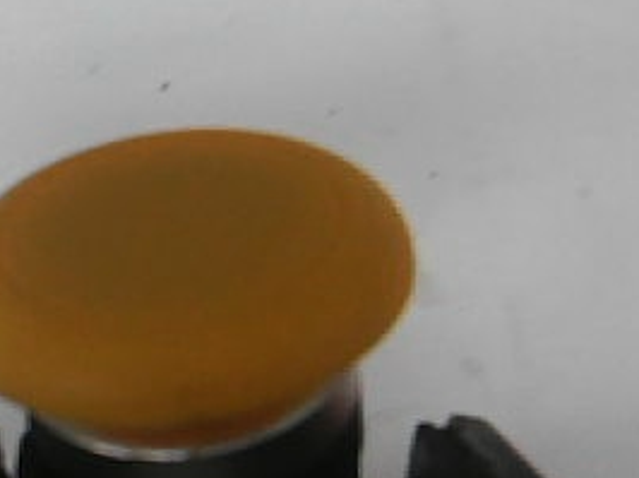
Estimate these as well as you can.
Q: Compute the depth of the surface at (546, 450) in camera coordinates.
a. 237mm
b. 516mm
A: a.
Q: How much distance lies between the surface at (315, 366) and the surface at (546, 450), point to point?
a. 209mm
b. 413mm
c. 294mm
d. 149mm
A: d.
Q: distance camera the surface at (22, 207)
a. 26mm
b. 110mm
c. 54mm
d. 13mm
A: b.
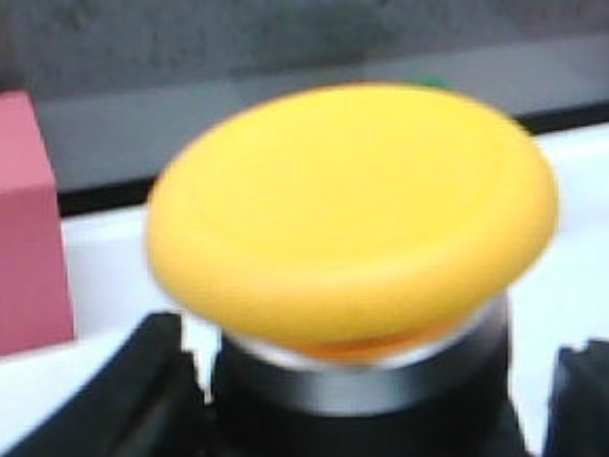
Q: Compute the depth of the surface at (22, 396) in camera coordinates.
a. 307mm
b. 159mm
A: a.
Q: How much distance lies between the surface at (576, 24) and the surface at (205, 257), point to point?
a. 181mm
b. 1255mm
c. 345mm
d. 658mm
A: c.
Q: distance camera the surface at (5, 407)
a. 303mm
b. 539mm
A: a.
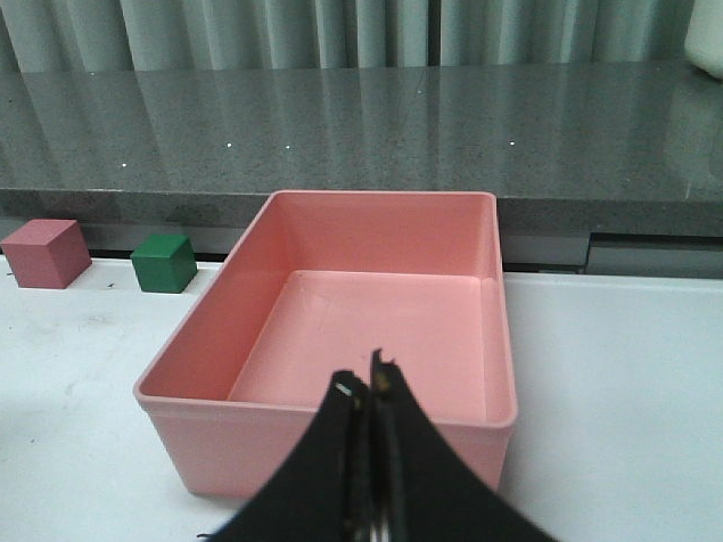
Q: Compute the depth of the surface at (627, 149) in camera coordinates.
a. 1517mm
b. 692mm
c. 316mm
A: b.
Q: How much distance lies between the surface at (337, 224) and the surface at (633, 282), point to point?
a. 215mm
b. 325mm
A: b.
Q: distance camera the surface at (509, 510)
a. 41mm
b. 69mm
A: b.
